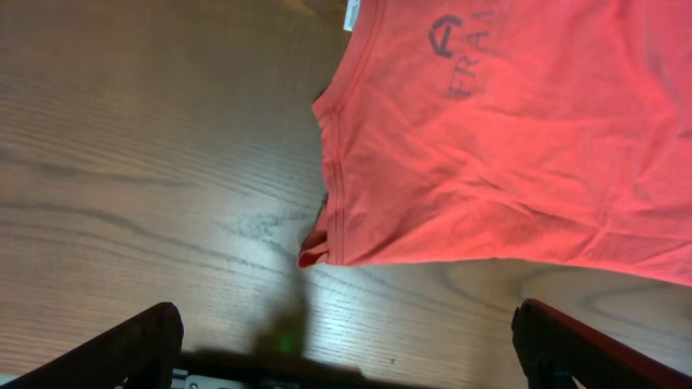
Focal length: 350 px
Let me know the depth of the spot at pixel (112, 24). The distance between the lens and the spot at pixel (112, 24) is 0.309 m.
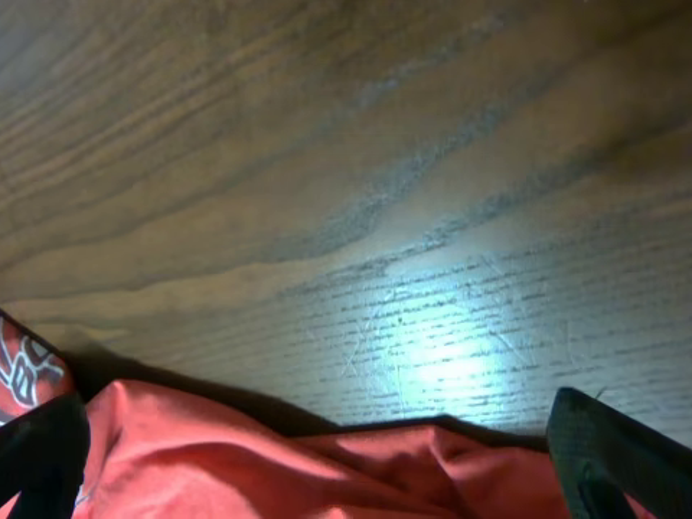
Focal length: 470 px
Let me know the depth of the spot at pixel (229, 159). The distance between the lens and the spot at pixel (229, 159) is 0.168 m.
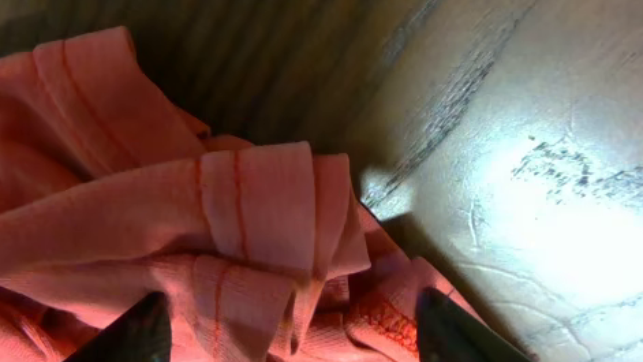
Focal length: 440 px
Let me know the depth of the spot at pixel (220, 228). The distance between the lens and the spot at pixel (220, 228) is 0.075 m.
